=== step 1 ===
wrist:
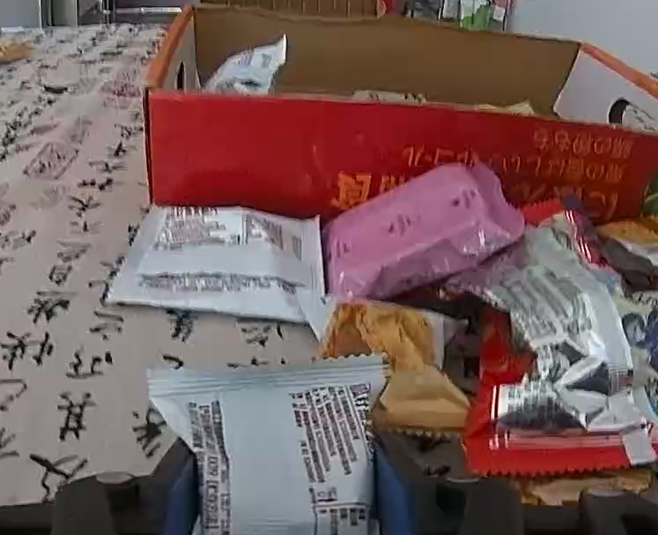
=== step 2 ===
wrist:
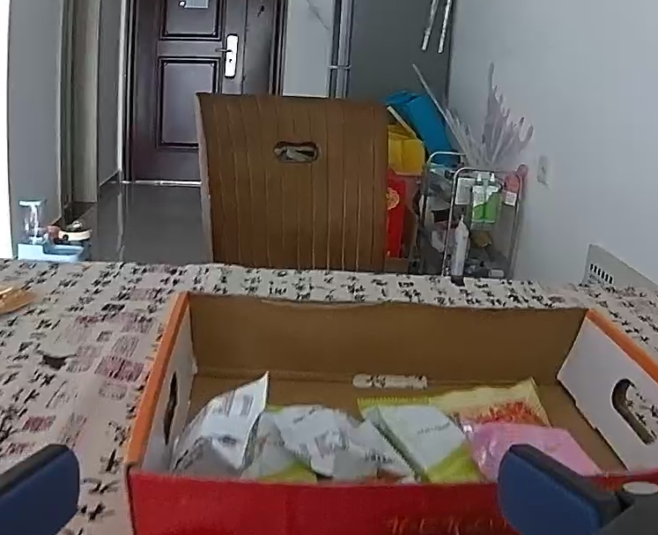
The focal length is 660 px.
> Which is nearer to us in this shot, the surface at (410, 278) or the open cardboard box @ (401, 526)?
The open cardboard box @ (401, 526).
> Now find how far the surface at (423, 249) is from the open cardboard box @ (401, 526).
Roughly 81.6 inches.
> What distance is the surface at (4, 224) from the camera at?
Roughly 102.9 inches.
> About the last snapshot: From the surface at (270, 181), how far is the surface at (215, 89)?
Roughly 143.6 inches.
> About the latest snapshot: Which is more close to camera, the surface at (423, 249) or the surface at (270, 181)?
The surface at (270, 181).
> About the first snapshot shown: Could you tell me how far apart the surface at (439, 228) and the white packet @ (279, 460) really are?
Roughly 5.8 inches.
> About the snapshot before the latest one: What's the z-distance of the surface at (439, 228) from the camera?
Roughly 9.9 inches.
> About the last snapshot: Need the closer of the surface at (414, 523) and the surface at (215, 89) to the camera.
The surface at (414, 523).
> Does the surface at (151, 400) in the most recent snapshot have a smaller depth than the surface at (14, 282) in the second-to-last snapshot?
No.
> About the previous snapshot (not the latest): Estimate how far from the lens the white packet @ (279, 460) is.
Roughly 4.8 inches.
